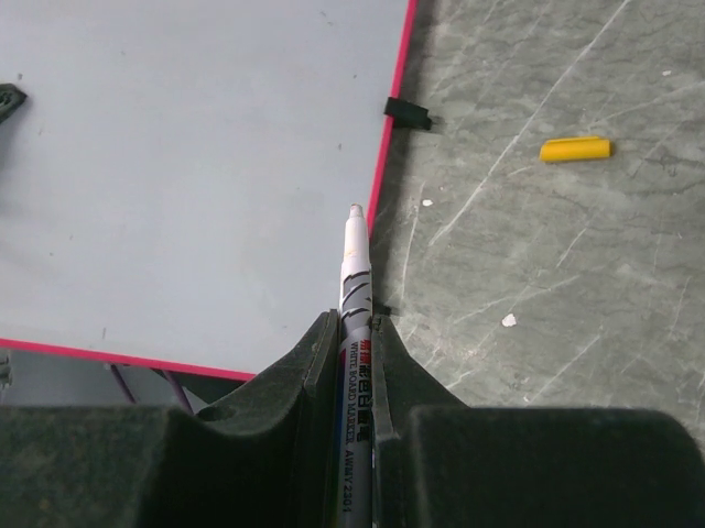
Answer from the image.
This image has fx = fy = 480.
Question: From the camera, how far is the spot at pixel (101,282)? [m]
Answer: The camera is separated from the spot at pixel (101,282) by 0.350 metres.

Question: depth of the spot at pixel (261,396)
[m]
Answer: Along the camera's viewing axis, the spot at pixel (261,396) is 0.083 metres out.

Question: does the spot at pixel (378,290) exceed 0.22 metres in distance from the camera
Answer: Yes

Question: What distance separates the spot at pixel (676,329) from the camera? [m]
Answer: Looking through the camera, the spot at pixel (676,329) is about 0.275 metres away.

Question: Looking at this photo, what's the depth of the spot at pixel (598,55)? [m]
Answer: The estimated depth of the spot at pixel (598,55) from the camera is 0.297 metres.

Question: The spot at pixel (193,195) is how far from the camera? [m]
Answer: From the viewpoint of this photo, the spot at pixel (193,195) is 0.349 metres away.

